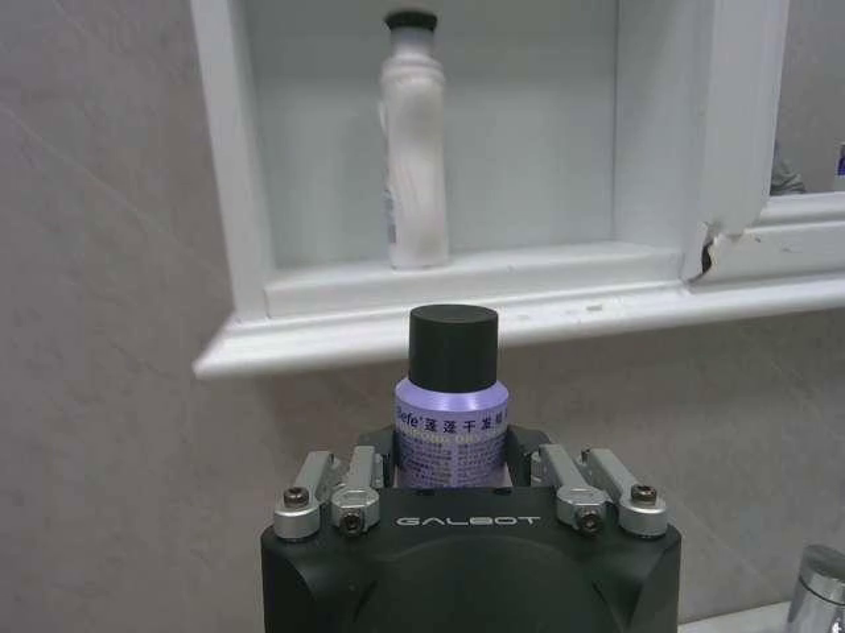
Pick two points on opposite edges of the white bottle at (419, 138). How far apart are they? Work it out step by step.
Real size ≈ 3.3 cm
Edge pixels: (385, 139), (442, 138)
Size in the image = sqrt((442 - 385)^2 + (139 - 138)^2) = 57 px
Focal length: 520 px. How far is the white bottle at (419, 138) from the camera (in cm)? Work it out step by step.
Distance = focal length * real size / size in the image = 520 * 3.3 / 57 = 30.1 cm
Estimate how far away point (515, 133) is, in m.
0.384
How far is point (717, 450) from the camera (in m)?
0.489
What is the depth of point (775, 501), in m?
0.519
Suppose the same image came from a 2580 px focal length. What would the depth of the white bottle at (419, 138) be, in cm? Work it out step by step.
Distance = focal length * real size / size in the image = 2580 * 3.3 / 57 = 149.4 cm
